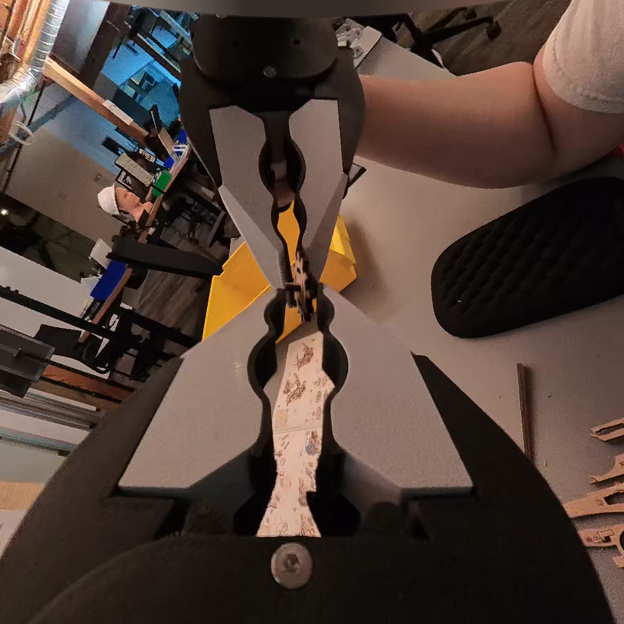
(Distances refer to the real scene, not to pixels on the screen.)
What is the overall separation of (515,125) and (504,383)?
0.737 ft

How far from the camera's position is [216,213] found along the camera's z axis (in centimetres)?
446.9

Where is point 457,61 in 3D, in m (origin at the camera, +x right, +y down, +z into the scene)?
(0.806, -1.397, 2.013)

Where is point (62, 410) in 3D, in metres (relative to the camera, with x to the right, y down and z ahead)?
(-3.042, 1.201, 4.159)

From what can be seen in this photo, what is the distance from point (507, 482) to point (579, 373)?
0.268 meters

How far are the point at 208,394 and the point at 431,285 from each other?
36.7 centimetres

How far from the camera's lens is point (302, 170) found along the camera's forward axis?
0.170 metres

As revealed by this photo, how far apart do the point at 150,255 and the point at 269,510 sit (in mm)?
1162

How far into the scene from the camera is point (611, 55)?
0.248 meters

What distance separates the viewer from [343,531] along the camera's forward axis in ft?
1.105

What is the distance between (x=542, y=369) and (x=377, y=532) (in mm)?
298

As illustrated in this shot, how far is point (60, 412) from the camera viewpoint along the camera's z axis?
4.137 meters

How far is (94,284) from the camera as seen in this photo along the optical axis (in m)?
2.280

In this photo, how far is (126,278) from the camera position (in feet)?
7.431

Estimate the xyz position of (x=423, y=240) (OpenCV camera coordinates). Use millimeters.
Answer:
(148, -95, 475)

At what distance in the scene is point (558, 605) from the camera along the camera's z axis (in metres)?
0.049

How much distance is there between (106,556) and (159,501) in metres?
0.010

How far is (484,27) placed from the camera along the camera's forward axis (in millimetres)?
1984
